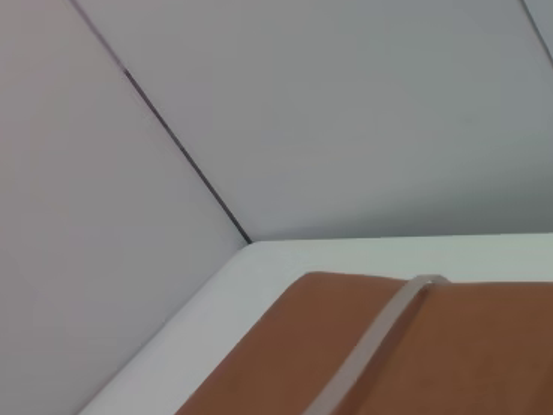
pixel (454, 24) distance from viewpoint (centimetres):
67.5
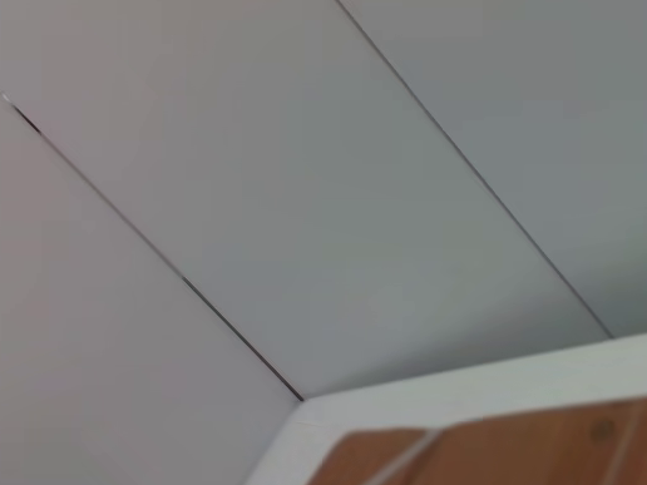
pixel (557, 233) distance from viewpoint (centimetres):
68.5
